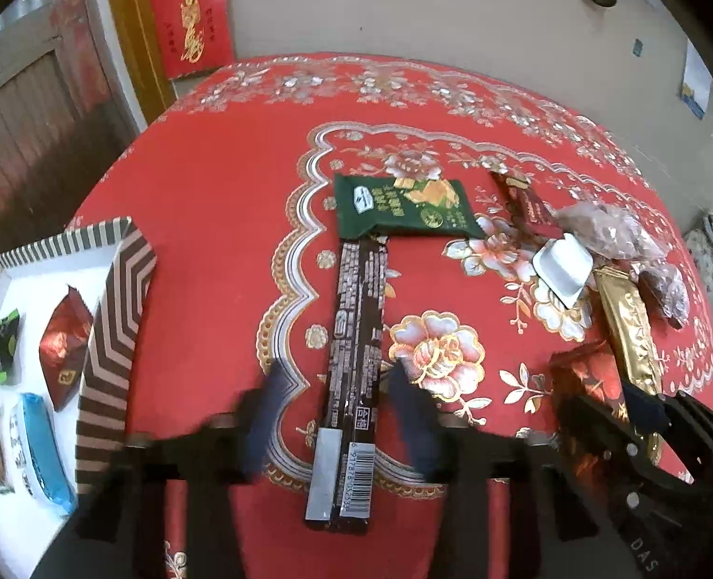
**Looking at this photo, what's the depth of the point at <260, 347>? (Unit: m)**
It's about 0.133 m away.

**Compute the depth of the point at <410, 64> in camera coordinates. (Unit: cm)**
Depth: 38.6 cm.

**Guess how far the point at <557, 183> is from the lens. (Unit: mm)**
232 mm.

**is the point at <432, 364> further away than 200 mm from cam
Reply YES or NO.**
NO.

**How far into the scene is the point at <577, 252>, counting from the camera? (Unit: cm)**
Approximately 15.9 cm.

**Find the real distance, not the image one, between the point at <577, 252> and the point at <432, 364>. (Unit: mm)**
About 136 mm.

